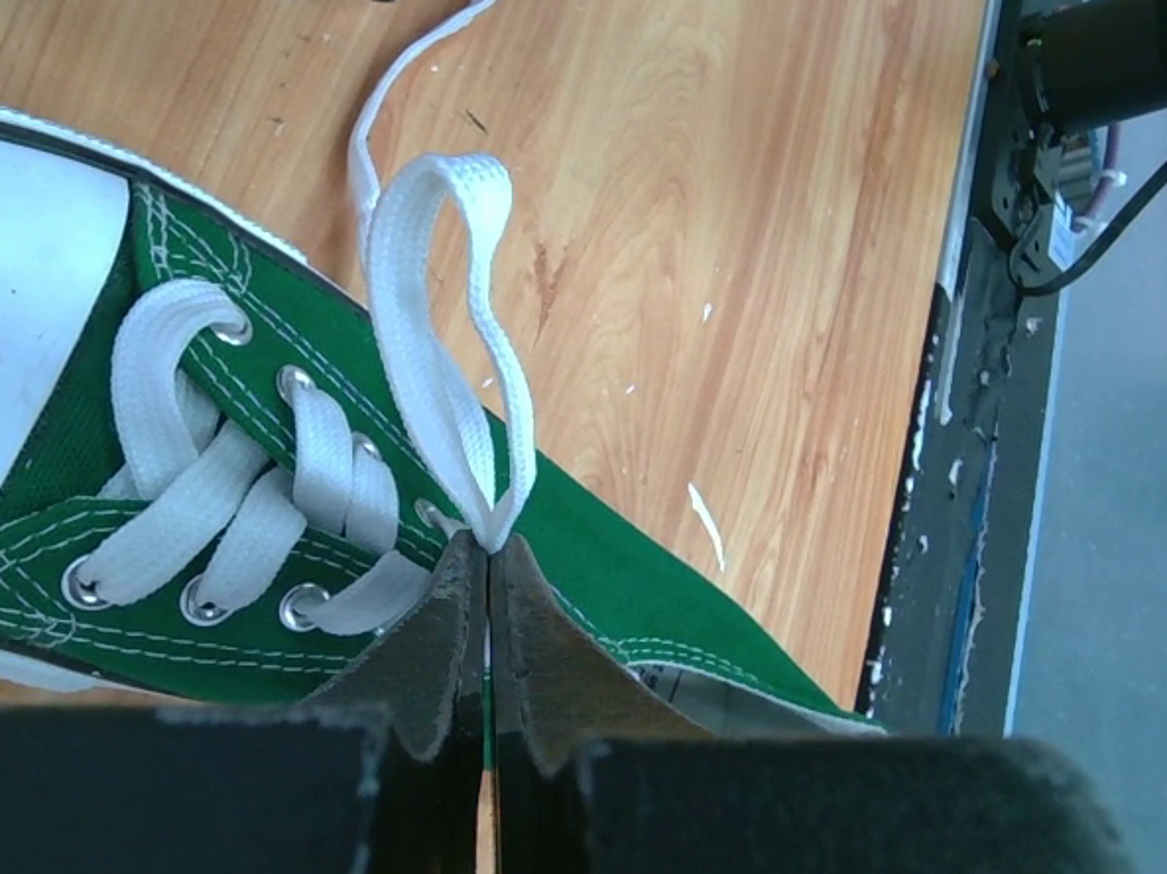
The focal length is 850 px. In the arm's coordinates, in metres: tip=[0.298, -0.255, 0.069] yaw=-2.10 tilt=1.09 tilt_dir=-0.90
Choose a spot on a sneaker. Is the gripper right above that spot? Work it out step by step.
Sneaker: at (38, 420)
Spot straight below the gripper: (337, 540)
Gap right in the picture ≈ -0.070 m
Gap up in the picture ≈ 0.018 m
Picture right, in the arm's axes = (cos(yaw), sin(yaw)) = (cos(-2.10), sin(-2.10)) = (-0.505, -0.863)
Picture up, in the arm's axes = (-sin(yaw), cos(yaw)) = (0.863, -0.505)
Move = gap right × picture right + gap up × picture up = -0.070 × (-0.505, -0.863) + 0.018 × (0.863, -0.505) = (0.051, 0.051) m
New position = tip + move = (0.298, -0.255) + (0.051, 0.051) = (0.349, -0.204) m
Distance to move = √(0.051² + 0.051²) = 0.072 m
Lined up (within 0.02 m)? 0.072 ≥ 0.02, so no
